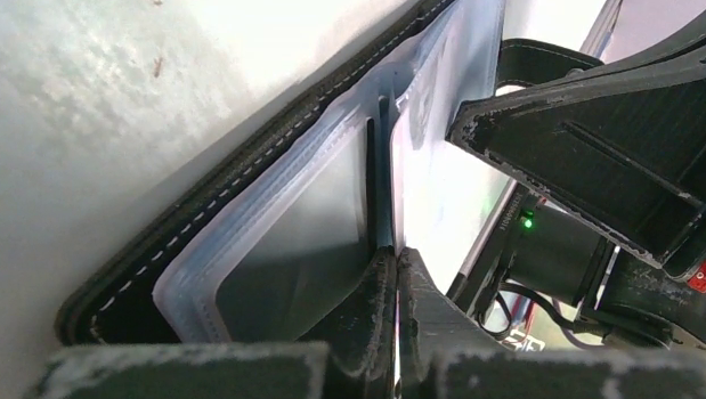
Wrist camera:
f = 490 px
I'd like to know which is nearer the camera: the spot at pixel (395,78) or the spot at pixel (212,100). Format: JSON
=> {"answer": "spot at pixel (212,100)"}
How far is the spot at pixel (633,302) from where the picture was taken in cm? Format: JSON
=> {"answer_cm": 28.8}
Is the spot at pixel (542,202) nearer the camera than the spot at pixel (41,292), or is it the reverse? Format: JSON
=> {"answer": "spot at pixel (41,292)"}
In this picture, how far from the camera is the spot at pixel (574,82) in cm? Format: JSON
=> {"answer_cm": 15.5}
